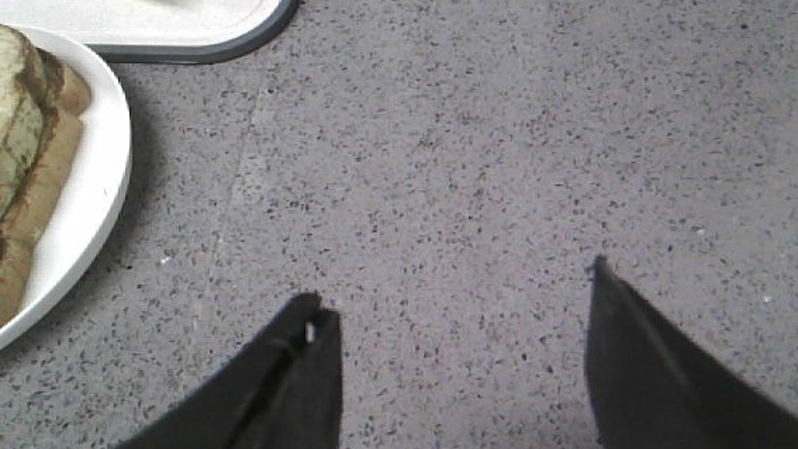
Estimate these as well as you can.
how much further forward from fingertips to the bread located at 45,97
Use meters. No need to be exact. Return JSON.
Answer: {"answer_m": 0.20}
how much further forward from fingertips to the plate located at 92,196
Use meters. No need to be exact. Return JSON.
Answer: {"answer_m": 0.18}
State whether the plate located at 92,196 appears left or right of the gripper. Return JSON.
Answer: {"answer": "left"}
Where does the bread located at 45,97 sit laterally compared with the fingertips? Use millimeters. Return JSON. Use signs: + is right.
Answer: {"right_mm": -184}
